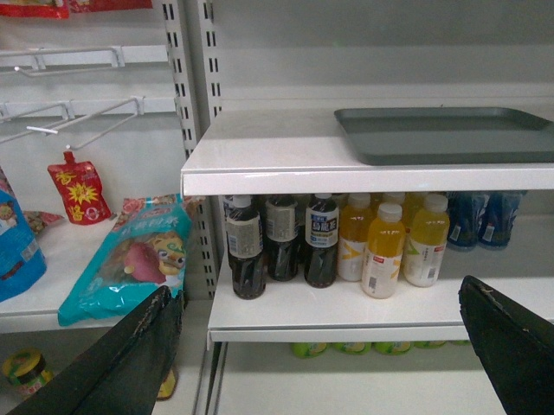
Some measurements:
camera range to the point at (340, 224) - 67.8 cm.
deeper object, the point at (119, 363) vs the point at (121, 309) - The point at (121, 309).
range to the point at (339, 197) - 67.3 cm.
